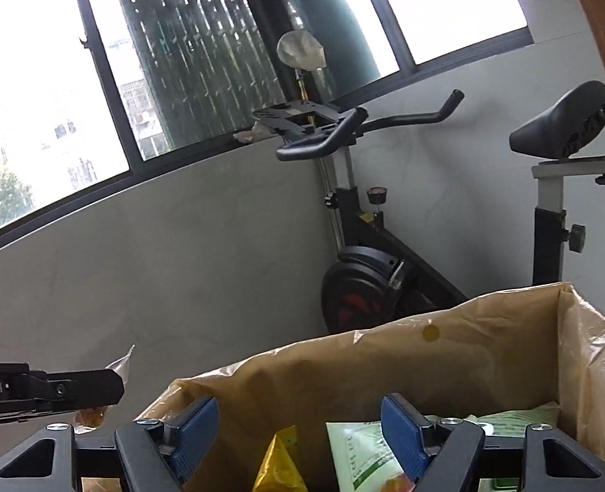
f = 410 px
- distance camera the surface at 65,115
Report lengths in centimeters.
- Roughly 122.2 cm.
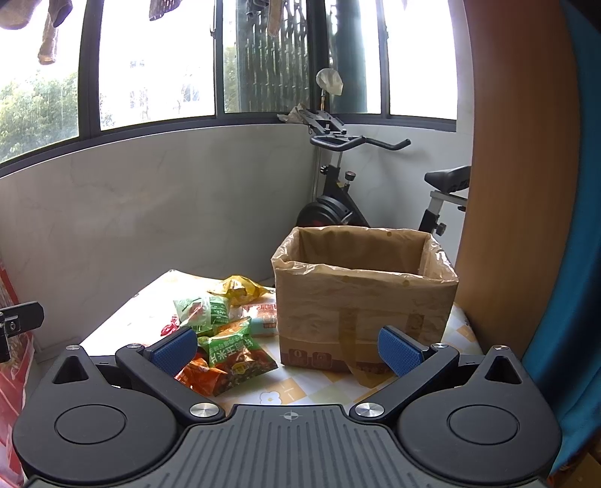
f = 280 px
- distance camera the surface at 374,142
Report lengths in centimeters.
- Roughly 137.1 cm.
